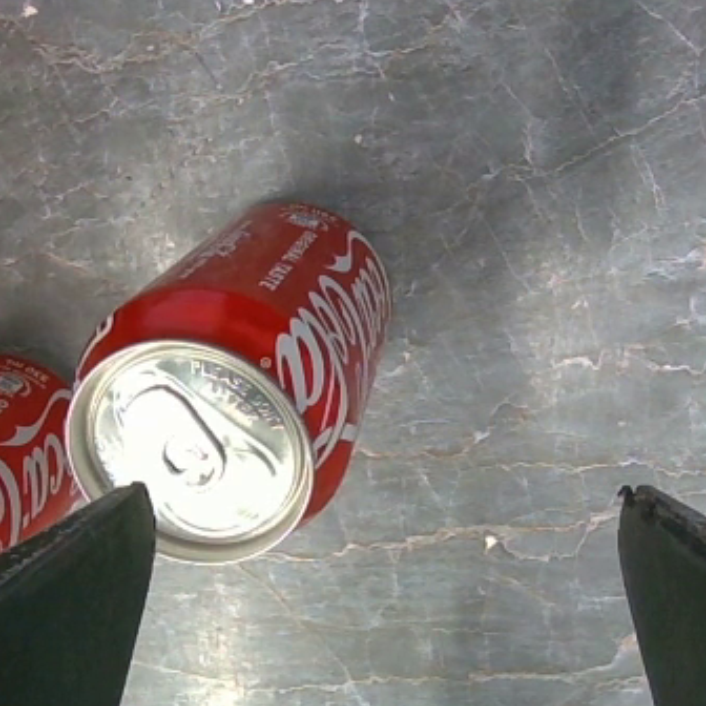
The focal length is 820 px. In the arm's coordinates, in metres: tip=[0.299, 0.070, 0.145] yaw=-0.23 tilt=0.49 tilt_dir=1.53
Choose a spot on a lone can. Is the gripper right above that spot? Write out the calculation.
Lone can: pixel (236, 387)
Where the gripper would land: (426, 310)
Offset right in the picture: about -0.032 m
Offset up in the picture: about 0.015 m (measured parallel to the ground, though from here the point appears below the landing spot)
Picture right, in the arm's axes = (cos(yaw), sin(yaw)) = (cos(-0.23), sin(-0.23)) = (0.974, -0.228)
Picture up, in the arm's axes = (-sin(yaw), cos(yaw)) = (0.228, 0.974)
Move = offset right * picture right + offset up * picture up = -0.032 * (0.974, -0.228) + 0.015 * (0.228, 0.974) = (-0.028, 0.022) m
Target = tip + move = (0.299, 0.070) + (-0.028, 0.022) = (0.271, 0.092) m
Distance to move = sqrt((-0.028)^2 + 0.022^2) = 0.036 m
Lined up (within 0.02 m)? 0.036 >= 0.02, so no
